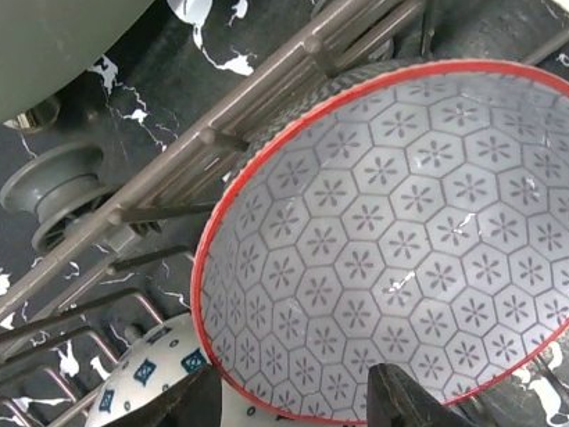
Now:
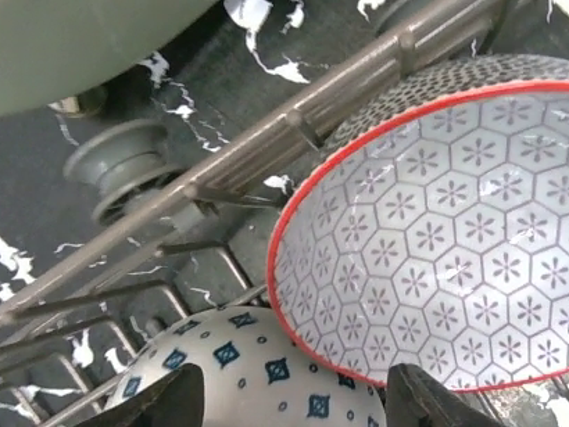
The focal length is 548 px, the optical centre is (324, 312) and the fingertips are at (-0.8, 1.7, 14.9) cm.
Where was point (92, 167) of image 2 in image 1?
[26, 195]
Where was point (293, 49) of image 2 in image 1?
[241, 41]
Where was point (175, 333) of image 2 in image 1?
[148, 341]
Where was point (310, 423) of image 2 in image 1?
out of view
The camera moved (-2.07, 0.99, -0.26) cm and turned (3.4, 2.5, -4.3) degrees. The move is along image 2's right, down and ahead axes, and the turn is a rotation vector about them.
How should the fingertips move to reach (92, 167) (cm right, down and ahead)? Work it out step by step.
Match in image 1: (26, 195)
Lens distortion: small
Without the rotation = (26, 195) rotated by (-3.4, -2.5, 4.3) degrees = (7, 203)
Parallax in x = 7 - 92 = -85 px
Pixels from centre = 7 - 324 = -317 px
Depth = (focal length * move right - pixels from centre * move ahead) / parallax = (548 * (-2.07) - (-317) * (-0.26)) / (-85) = (-1134.36 - 82.42) / (-85) = -1216.78 / (-85) = 14.3 cm
Right of the camera = (x - centre x) * depth / focal length = (92 - 324) * 14.3 / 548 = -6.1 cm
Down from the camera = (y - centre y) * depth / focal length = (167 - 312) * 14.3 / 548 = -3.8 cm
From the fingertips = (right, down, depth) - fingertips = (-6.1, -3.8, 14.3) - (-0.8, 1.7, 14.9) = (-5.3, -5.5, -0.6) cm
Between the fingers? no
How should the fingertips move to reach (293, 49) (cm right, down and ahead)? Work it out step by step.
Match in image 1: (241, 41)
Lens distortion: small
Without the rotation = (241, 41) rotated by (-3.4, -2.5, 4.3) degrees = (238, 73)
Parallax in x = 238 - 293 = -55 px
Pixels from centre = 238 - 324 = -86 px
Depth = (focal length * move right - pixels from centre * move ahead) / parallax = (548 * (-2.07) - (-86) * (-0.26)) / (-55) = (-1134.36 - 22.36) / (-55) = -1156.72 / (-55) = 21.0 cm
Right of the camera ~ -1.2 cm
Down from the camera ~ -10.2 cm
From the fingertips = (right, down, depth) - fingertips = (-1.2, -10.2, 21.0) - (-0.8, 1.7, 14.9) = (-0.4, -11.9, 6.1) cm
Between the fingers? no
